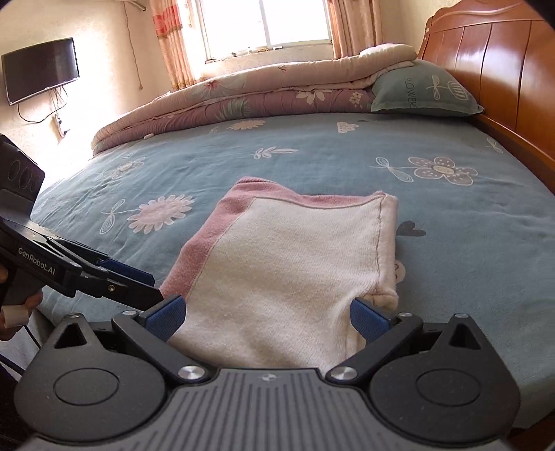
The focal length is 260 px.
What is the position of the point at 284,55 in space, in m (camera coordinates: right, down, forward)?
(0.156, -1.811, 2.092)

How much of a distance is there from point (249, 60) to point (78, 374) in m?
2.84

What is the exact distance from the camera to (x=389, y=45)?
774 mm

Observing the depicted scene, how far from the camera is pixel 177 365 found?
6.1 centimetres

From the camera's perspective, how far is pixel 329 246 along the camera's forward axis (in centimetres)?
25.7

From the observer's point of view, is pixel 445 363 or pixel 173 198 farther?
pixel 173 198

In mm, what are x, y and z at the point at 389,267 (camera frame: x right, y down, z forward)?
(106, 24, 209)

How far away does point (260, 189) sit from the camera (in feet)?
1.23

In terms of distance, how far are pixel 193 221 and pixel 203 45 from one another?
2.81 metres

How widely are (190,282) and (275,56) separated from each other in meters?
2.64

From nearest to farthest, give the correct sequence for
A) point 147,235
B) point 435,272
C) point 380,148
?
1. point 435,272
2. point 147,235
3. point 380,148

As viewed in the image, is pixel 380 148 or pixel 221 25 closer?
pixel 380 148

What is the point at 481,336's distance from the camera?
0.06 metres

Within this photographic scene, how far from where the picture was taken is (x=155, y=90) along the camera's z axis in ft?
7.84

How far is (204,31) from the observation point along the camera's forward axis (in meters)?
2.10

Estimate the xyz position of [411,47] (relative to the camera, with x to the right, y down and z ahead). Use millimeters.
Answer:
(571, -769, 704)

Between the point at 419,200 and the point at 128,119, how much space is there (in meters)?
1.49

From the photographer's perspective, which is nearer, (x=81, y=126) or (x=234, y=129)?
(x=234, y=129)

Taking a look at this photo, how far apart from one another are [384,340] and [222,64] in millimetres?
2934

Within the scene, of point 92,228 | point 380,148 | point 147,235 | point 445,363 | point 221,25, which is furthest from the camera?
point 221,25

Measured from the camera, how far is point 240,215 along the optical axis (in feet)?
1.05

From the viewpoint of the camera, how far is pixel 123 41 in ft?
5.86

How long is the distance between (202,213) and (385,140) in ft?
1.64
